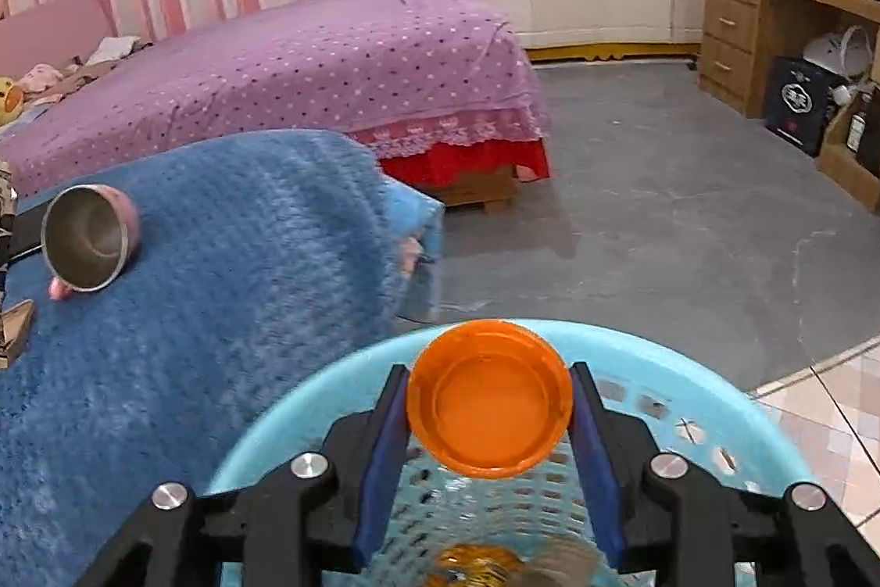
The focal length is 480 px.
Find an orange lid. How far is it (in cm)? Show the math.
Pixel: (486, 391)
Endpoints: (432, 341), (546, 456)
Size in pixels = √((546 − 432)² + (456 − 341)²) = 162 px
True size ≈ 3.9 cm
Depth = focal length × true size ÷ size in pixels = 480 × 3.9 ÷ 162 = 11.6 cm
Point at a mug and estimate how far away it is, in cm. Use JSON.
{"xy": [91, 232], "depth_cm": 29.9}
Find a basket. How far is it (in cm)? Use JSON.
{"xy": [695, 415], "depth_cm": 19.6}
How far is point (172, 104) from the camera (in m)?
0.88
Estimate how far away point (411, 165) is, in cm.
106.3
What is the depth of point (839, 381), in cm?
70.1
